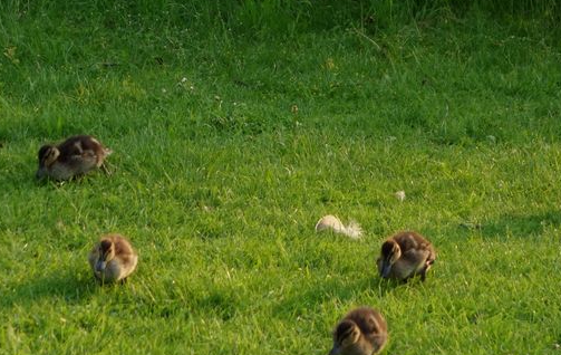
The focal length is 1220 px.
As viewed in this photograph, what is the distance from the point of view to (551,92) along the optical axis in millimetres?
10503

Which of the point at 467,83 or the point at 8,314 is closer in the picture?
the point at 8,314

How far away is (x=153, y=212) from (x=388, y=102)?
9.45 feet

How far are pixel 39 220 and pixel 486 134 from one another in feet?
11.9

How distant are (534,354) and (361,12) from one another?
20.2 ft

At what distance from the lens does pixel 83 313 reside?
6.65m

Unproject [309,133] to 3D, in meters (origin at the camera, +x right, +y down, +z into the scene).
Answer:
(0.22, -0.34, 9.49)

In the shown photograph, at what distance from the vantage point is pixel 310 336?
21.0 ft

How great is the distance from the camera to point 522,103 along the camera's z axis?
10.3 meters

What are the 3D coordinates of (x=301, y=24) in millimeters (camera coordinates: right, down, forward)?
(199, -1447, 11536)

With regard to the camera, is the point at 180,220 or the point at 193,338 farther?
the point at 180,220

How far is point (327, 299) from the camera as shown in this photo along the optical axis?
6.78 metres

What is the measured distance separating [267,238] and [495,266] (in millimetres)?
1432

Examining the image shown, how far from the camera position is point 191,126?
31.4 feet

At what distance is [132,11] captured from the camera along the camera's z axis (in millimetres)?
11567

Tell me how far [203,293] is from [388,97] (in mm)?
3908

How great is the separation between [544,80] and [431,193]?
2750 millimetres

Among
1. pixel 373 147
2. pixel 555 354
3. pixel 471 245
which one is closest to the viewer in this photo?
pixel 555 354

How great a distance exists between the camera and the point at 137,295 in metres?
6.84

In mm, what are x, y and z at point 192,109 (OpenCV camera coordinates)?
(-701, -541, 9882)

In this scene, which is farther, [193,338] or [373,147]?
[373,147]

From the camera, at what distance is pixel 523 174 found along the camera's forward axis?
28.9 ft

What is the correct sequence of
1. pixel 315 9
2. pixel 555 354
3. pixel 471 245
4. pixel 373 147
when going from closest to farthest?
1. pixel 555 354
2. pixel 471 245
3. pixel 373 147
4. pixel 315 9
